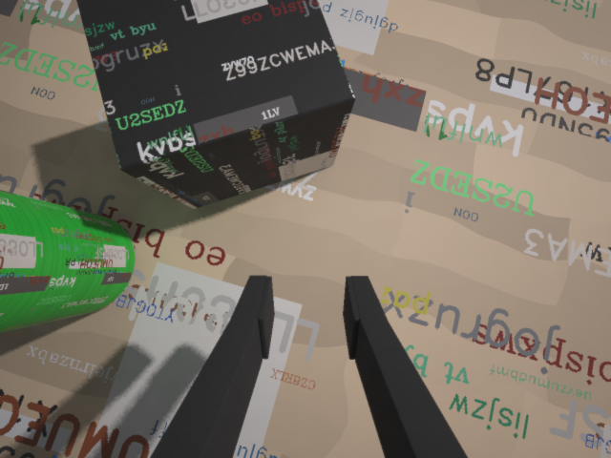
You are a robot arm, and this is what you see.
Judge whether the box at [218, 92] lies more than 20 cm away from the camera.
No

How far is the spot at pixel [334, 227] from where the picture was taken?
19.5 cm

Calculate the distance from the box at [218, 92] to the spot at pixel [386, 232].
13.7 cm

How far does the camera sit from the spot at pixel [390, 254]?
19.4 cm

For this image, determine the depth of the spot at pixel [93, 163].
19.8 cm

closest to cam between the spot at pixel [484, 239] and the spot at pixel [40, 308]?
The spot at pixel [40, 308]

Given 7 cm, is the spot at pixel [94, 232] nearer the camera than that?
No

